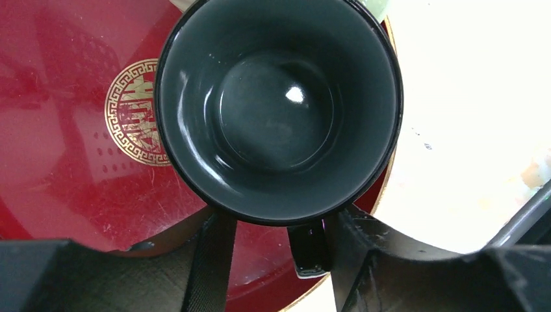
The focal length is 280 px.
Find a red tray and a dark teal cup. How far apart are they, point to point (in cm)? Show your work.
Red tray: pixel (94, 190), depth ≈ 19.1 cm
Dark teal cup: pixel (278, 81), depth ≈ 11.3 cm
Gap across the image ≈ 13.8 cm
Depth gap = 19.1 - 11.3 = 7.8 cm
Distance = √(gap across the image² + depth gap²) = √(13.8² + 7.8²) = 15.9 cm
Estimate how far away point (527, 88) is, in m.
0.193
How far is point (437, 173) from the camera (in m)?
0.199
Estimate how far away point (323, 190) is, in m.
0.099
